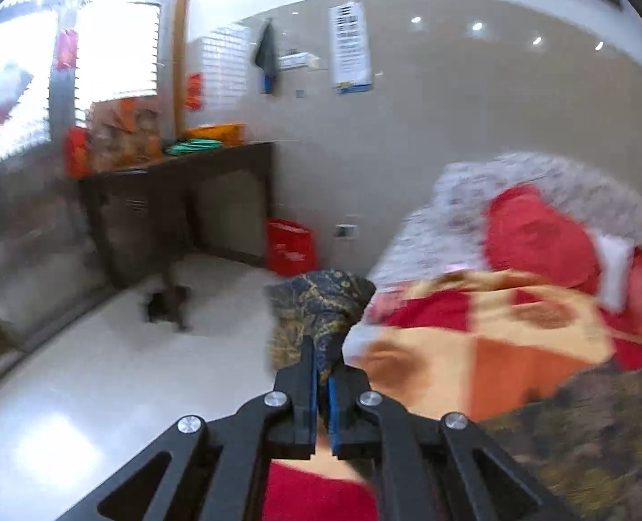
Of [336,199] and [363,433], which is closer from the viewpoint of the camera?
[363,433]

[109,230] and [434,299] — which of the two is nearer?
[434,299]

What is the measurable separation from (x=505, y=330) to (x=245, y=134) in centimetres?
171.1

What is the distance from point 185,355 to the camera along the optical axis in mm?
1111

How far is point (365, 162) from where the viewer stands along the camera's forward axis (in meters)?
1.34

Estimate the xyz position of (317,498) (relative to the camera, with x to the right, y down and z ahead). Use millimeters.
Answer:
(-3, 241, 203)

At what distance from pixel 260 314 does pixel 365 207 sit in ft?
2.60

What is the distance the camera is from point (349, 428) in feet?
0.23

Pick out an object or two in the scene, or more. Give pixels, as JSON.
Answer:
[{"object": "dark cabinet", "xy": [184, 204]}]

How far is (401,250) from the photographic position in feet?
2.74

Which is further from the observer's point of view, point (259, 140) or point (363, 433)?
point (259, 140)

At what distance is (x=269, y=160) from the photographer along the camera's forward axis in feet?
5.12

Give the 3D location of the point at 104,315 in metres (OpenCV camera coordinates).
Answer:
(-1.353, 0.328, 1.312)

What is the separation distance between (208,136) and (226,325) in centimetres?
100.7

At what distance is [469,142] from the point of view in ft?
3.42

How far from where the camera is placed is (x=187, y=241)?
208.4 centimetres

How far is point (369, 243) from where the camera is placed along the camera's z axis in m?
1.51

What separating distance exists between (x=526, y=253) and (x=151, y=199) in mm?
1318
